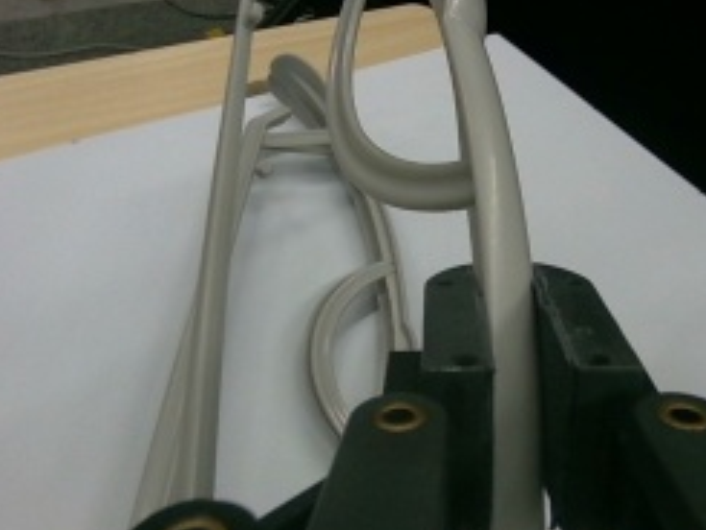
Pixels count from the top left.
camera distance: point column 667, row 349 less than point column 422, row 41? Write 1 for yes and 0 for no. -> 1
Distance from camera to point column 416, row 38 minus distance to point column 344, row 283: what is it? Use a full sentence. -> Point column 416, row 38 sits deeper in the scene than point column 344, row 283, by 0.247 m.
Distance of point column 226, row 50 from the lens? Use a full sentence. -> The camera is separated from point column 226, row 50 by 0.517 m.
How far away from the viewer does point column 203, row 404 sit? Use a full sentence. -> The depth of point column 203, row 404 is 0.291 m.
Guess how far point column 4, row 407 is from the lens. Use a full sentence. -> Point column 4, row 407 sits 0.283 m from the camera.
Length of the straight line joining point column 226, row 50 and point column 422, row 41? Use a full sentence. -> distance from point column 226, row 50 to point column 422, row 41 is roughly 0.181 m
